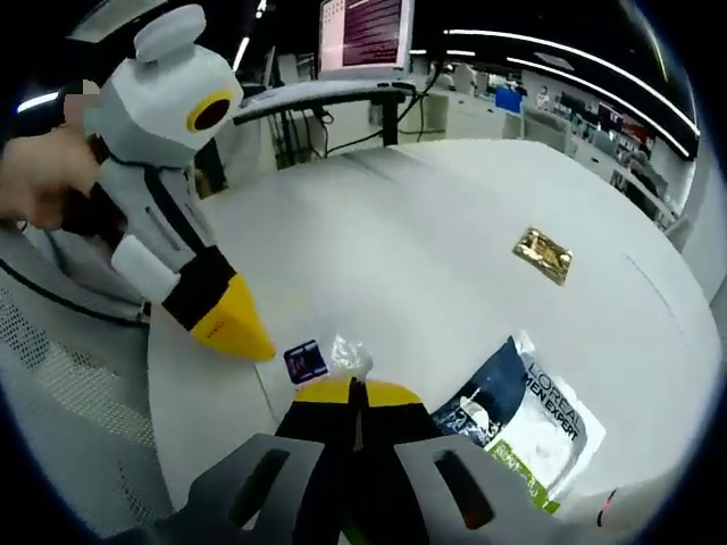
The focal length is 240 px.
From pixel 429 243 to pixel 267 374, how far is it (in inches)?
6.64

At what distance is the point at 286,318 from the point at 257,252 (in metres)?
0.09

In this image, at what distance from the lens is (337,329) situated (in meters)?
0.15

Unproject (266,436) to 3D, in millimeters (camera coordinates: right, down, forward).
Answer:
(-28, 49, 57)

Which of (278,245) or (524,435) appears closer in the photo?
(524,435)

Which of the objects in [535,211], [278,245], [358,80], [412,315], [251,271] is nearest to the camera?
[412,315]

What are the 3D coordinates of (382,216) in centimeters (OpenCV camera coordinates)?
(2.3, -5.9, 24.2)

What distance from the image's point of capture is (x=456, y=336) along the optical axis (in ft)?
0.47

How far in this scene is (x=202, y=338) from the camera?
3.61 inches

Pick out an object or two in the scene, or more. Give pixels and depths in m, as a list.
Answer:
- gold packet (542, 254): 0.196 m

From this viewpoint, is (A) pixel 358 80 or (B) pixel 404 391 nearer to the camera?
(B) pixel 404 391

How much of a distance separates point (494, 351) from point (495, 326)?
0.067ft

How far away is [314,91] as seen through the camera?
0.24m

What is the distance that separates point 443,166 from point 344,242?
25.0cm

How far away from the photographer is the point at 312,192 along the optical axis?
11.30 inches

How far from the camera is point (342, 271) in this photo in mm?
188

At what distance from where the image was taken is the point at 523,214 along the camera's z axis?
0.25m

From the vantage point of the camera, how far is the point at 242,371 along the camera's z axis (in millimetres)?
130
